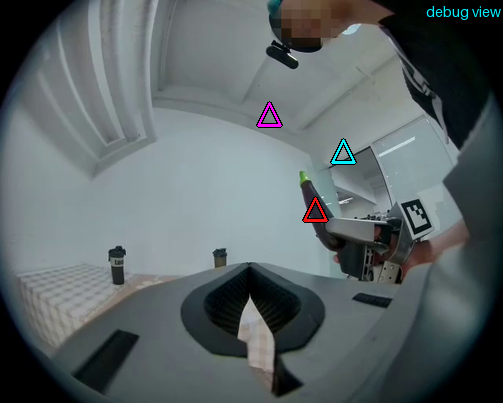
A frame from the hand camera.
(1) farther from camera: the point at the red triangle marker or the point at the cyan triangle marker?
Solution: point at the cyan triangle marker
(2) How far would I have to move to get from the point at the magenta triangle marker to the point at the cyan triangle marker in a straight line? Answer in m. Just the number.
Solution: 1.69
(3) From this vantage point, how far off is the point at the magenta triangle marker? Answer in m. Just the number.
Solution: 2.01
